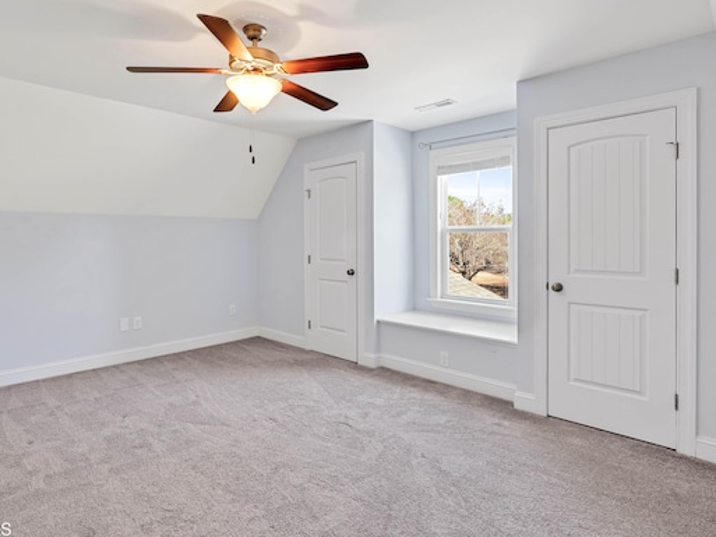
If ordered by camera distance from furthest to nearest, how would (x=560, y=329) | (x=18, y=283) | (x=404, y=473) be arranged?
(x=18, y=283)
(x=560, y=329)
(x=404, y=473)

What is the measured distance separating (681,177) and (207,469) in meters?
3.18

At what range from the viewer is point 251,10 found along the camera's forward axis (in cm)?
216

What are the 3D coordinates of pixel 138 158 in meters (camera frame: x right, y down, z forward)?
(-2.11, -1.06, 4.11)

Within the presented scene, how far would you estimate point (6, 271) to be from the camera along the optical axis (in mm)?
3736

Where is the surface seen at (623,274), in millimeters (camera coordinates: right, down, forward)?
(1674, 32, 2924)

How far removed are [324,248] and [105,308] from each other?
7.66 ft

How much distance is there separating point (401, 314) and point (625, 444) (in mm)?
2161

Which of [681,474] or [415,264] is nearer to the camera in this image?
[681,474]

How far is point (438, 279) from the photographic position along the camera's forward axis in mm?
4608

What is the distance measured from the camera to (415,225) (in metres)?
4.73

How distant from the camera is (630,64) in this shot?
2.82 meters

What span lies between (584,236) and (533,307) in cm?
60

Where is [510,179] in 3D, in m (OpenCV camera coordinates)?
(1.37, -0.82, 4.11)

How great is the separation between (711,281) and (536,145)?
1314 millimetres

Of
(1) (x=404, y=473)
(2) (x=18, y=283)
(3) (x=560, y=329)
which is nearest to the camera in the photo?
(1) (x=404, y=473)

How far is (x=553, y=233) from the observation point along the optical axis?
3.17m

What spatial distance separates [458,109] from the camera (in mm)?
3917

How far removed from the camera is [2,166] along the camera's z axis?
11.3 feet

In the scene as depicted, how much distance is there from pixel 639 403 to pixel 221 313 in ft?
13.9

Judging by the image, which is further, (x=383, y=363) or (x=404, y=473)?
(x=383, y=363)

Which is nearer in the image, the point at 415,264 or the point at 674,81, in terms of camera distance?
the point at 674,81

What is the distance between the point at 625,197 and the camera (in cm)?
288
